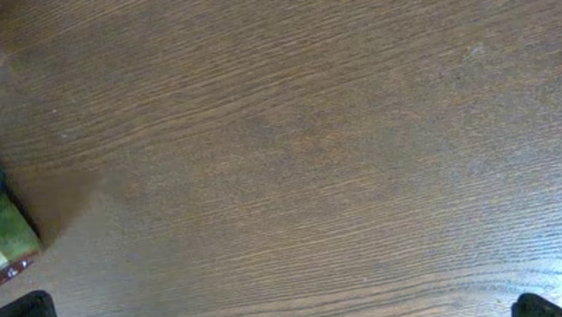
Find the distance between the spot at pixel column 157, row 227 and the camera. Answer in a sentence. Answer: The distance between the lens and the spot at pixel column 157, row 227 is 13.8 inches.
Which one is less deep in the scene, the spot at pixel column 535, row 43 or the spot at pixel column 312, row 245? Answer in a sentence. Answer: From the camera's viewpoint, the closer of the spot at pixel column 535, row 43 and the spot at pixel column 312, row 245 is the spot at pixel column 535, row 43.
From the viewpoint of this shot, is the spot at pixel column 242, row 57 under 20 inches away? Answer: yep
